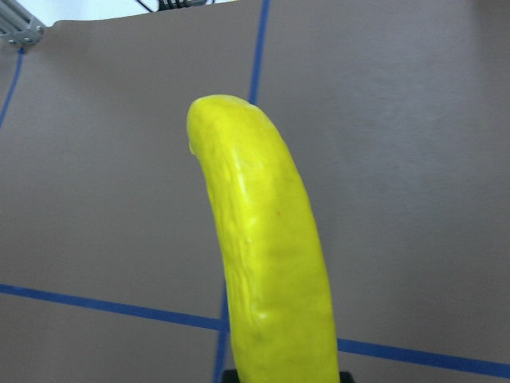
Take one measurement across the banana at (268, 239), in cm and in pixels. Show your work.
True size ≈ 3.3 cm
Opposite edges: (221, 250), (316, 230)
Size in pixels = sqrt((316 - 221)^2 + (250 - 230)^2) = 97 px
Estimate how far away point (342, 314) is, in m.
0.333
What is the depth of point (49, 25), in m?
0.623
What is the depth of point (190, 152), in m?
0.437
